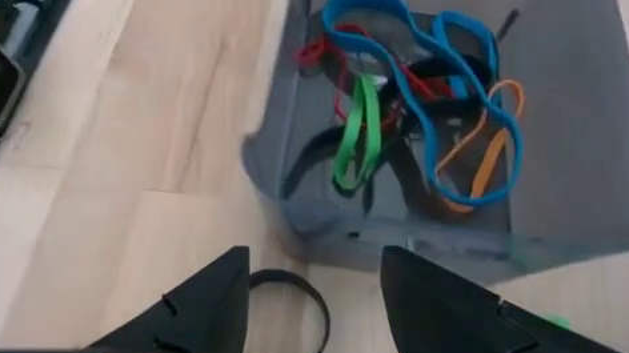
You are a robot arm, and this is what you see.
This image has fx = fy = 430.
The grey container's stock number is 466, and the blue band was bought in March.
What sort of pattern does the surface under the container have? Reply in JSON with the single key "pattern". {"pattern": "wood grain"}
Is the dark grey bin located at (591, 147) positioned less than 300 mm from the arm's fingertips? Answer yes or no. yes
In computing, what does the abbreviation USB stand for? Universal Serial Bus
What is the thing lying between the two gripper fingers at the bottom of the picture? It is a thin black band, curved into a loop.
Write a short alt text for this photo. A robot gripper's black fingers point toward a grey container holding colourful bands.
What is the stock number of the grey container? 466
